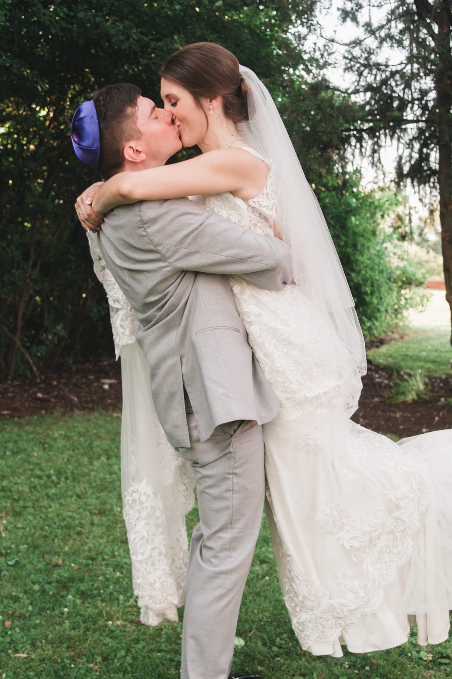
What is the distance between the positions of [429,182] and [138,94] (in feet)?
18.5

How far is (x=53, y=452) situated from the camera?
6081 millimetres

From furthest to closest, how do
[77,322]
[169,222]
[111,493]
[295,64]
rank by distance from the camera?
[77,322] → [295,64] → [111,493] → [169,222]

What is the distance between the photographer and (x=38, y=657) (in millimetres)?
3157

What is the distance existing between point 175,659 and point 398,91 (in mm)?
5663

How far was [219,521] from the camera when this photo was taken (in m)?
2.32

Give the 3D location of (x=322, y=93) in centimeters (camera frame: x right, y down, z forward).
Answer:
(91, -230, 676)

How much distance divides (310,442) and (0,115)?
21.1 ft

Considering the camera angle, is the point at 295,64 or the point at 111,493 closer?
the point at 111,493

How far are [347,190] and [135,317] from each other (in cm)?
574

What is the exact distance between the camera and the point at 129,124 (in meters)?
2.37

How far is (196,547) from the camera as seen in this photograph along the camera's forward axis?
2.43 m

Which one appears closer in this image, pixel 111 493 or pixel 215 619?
pixel 215 619

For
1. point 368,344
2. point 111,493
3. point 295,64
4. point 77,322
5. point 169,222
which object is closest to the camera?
point 169,222

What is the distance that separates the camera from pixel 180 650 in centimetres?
299

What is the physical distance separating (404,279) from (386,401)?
569cm

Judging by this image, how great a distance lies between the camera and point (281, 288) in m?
2.42

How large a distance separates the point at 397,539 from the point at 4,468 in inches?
158

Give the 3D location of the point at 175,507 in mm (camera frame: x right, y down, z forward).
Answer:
(-202, 670, 2817)

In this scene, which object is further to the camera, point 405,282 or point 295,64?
point 405,282

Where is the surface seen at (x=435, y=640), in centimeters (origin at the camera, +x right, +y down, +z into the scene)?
(75, 108, 248)

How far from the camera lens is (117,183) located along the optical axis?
7.31ft

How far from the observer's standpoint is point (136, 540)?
2.74 meters
